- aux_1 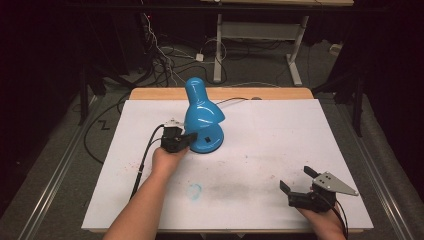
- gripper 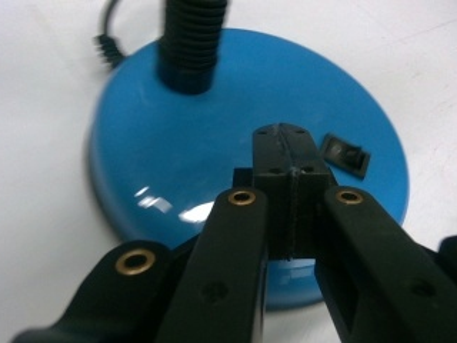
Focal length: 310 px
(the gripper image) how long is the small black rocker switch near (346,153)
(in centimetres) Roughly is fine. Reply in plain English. around 2 cm
